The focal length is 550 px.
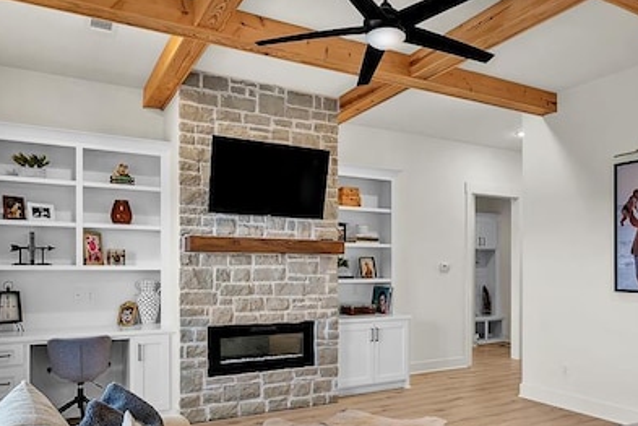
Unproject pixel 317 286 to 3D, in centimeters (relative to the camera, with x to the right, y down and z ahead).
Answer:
(-1, 70, 510)

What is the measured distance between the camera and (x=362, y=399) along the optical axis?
514cm

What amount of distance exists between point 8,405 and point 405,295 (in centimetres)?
500

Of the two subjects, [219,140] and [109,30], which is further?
[219,140]

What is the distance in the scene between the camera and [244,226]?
15.8ft

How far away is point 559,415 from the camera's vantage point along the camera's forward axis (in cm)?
442

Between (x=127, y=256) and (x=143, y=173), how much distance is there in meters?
0.77

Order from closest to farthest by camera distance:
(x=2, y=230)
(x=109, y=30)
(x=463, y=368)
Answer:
(x=109, y=30) < (x=2, y=230) < (x=463, y=368)

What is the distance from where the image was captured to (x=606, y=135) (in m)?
4.54

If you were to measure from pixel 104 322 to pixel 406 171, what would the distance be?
3.64 metres

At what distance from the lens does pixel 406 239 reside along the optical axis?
6.38m

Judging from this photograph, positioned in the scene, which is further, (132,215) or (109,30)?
(132,215)

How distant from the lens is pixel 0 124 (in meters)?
4.31

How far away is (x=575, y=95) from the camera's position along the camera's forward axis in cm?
482

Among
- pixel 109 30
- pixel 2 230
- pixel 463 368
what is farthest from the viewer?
pixel 463 368

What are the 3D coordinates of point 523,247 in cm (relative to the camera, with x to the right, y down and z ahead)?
(202, 35, 528)

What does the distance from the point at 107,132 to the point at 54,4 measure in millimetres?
1931

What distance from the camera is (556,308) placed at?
15.9 feet

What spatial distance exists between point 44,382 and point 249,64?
10.2 ft

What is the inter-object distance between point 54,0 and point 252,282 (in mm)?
2553

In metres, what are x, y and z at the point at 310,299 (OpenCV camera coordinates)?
(-0.07, 0.82, 5.05)

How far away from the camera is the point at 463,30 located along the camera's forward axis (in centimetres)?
363
